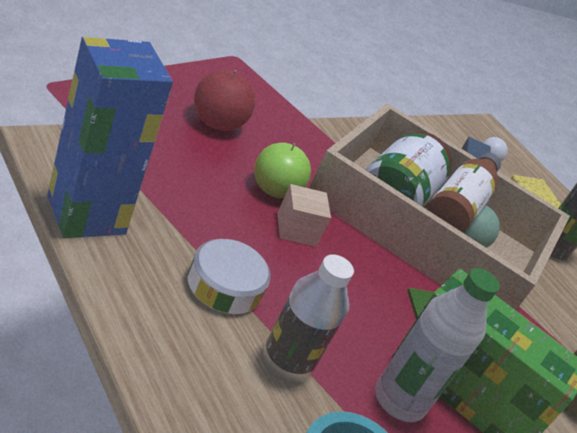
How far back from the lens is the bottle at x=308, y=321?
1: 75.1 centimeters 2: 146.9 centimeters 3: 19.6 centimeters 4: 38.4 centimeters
1
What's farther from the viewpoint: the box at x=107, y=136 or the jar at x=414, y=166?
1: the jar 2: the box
1
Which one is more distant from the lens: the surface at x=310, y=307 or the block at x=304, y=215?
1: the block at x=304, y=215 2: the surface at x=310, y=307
1
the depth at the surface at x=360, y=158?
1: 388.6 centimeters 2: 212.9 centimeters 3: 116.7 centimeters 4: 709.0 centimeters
3
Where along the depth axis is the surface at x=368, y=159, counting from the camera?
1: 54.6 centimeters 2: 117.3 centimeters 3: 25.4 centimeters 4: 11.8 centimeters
2
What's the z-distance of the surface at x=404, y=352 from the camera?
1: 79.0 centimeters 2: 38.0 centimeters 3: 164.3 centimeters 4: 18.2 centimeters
1
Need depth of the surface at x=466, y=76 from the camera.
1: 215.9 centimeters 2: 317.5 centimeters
2
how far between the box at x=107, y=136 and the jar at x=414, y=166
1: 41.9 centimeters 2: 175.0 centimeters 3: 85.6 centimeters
1
